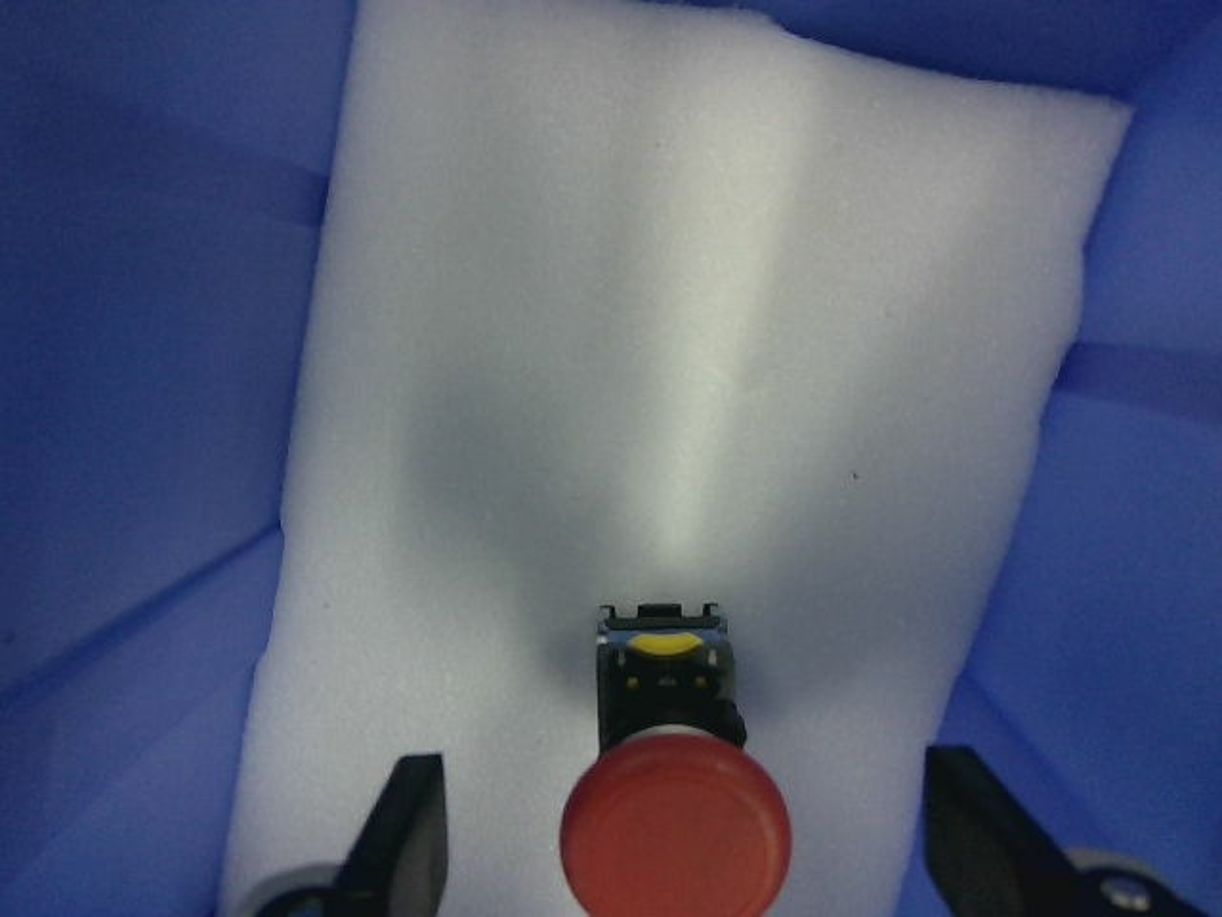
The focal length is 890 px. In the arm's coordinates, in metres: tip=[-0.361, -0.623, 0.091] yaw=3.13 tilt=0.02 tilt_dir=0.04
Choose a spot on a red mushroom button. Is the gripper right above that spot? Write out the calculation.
Red mushroom button: at (673, 831)
Spot straight below the gripper: (680, 778)
Error right in the image ≈ -0.001 m
Error up in the image ≈ -0.002 m
Image right, in the arm's axes = (cos(yaw), sin(yaw)) = (cos(3.13), sin(3.13)) = (-1.000, 0.012)
Image up, in the arm's axes = (-sin(yaw), cos(yaw)) = (-0.012, -1.000)
Move = error right × image right + error up × image up = -0.001 × (-1.000, 0.012) + (-0.002) × (-0.012, -1.000) = (0.001, 0.002) m
New position = tip + move = (-0.361, -0.623) + (0.001, 0.002) = (-0.360, -0.621) m
Distance to move = √(0.001² + 0.002²) = 0.002 m
Lined up (within 0.02 m)? 0.002 < 0.02, so yes
